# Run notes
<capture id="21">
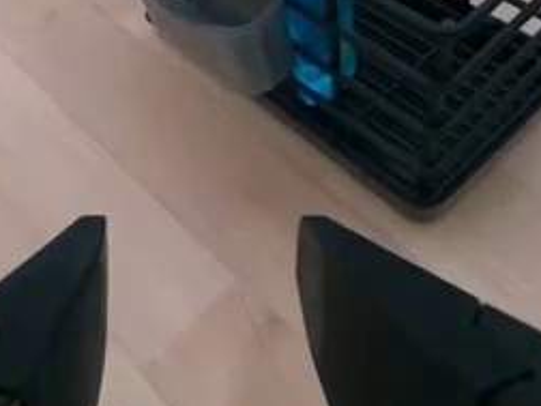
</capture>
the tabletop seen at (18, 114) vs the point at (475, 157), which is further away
The tabletop seen at (18, 114) is the farther one.
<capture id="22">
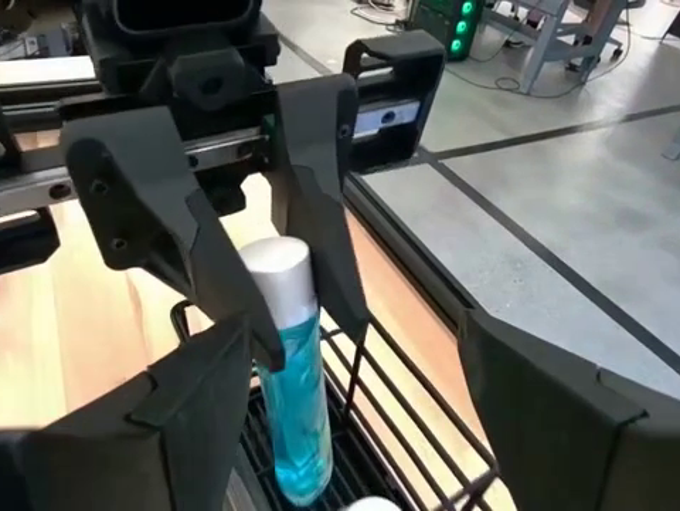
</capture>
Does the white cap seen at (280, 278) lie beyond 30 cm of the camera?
No
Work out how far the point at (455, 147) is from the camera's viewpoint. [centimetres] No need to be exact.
233 cm from the camera.
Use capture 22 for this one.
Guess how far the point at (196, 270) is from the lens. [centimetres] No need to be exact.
12 cm from the camera.
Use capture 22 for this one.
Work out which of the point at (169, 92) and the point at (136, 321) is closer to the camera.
Going with the point at (169, 92).
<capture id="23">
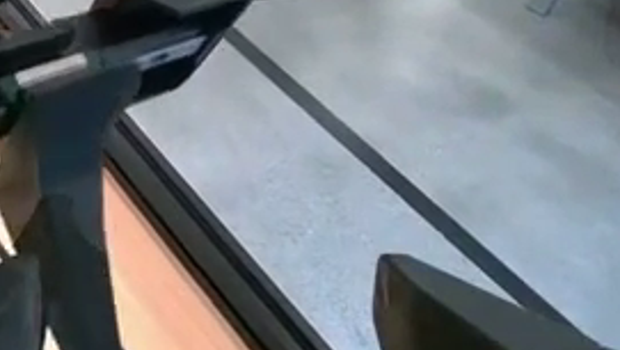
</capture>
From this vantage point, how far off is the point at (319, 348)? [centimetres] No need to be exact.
I'd estimate 32 cm.
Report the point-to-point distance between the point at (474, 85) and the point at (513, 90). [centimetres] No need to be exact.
Just about 14 cm.
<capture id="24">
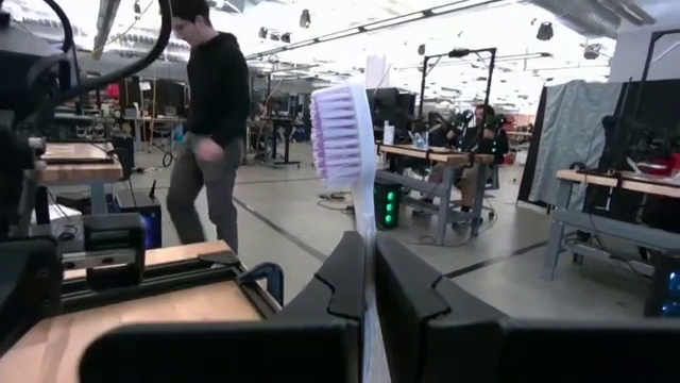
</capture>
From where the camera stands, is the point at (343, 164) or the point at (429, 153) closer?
The closer one is the point at (343, 164).
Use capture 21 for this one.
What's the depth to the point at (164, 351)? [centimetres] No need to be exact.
Looks like 24 cm.
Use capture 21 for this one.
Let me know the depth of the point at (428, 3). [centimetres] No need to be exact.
Estimated at 28 cm.
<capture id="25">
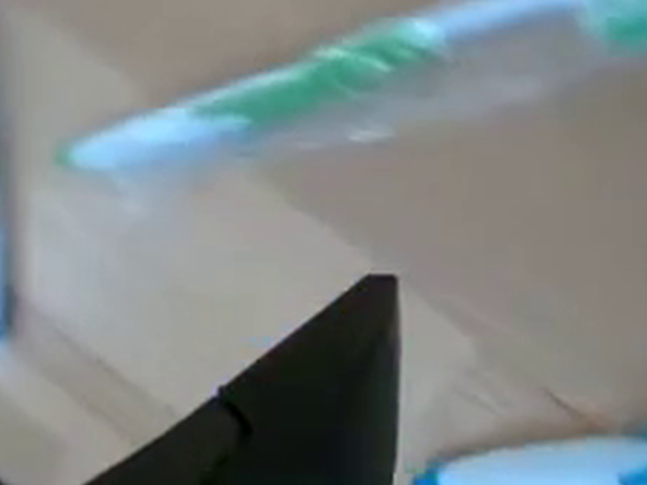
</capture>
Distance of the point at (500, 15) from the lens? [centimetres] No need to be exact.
Roughly 17 cm from the viewpoint.
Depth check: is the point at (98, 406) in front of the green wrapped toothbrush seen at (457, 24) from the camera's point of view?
No
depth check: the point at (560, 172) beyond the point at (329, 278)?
No
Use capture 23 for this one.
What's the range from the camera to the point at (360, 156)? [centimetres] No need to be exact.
Roughly 194 cm from the viewpoint.
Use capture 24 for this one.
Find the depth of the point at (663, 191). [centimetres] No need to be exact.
About 199 cm from the camera.
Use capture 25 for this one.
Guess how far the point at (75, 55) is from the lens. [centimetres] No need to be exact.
About 24 cm from the camera.
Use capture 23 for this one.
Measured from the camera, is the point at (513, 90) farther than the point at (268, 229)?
Yes
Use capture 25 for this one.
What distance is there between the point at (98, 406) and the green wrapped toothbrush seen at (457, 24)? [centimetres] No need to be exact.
Best guess: 19 cm.
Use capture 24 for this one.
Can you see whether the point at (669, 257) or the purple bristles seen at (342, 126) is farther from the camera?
The more distant is the point at (669, 257).
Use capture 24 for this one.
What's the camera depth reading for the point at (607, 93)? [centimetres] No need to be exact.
About 380 cm.
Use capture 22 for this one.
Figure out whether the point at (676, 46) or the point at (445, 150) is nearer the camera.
The point at (445, 150), it seems.
